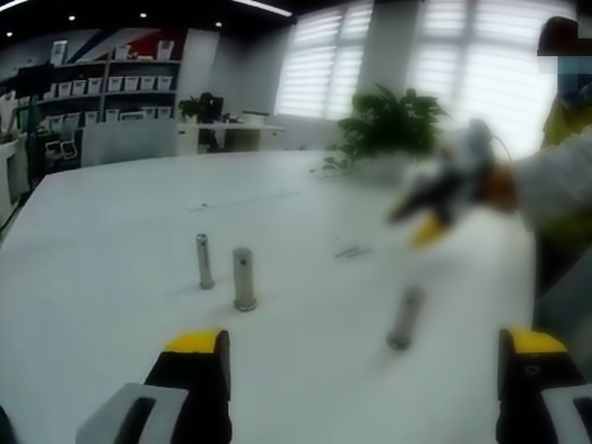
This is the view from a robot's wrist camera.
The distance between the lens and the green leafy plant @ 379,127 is 832 mm.
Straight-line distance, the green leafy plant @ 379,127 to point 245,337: 800 mm.
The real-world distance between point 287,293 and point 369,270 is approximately 129 mm.
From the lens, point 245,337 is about 236 mm away.
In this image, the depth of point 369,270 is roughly 366 mm.
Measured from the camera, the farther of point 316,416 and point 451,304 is point 451,304.
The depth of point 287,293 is 308 mm.
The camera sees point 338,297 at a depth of 304 mm.
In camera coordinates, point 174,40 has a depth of 3936 mm.
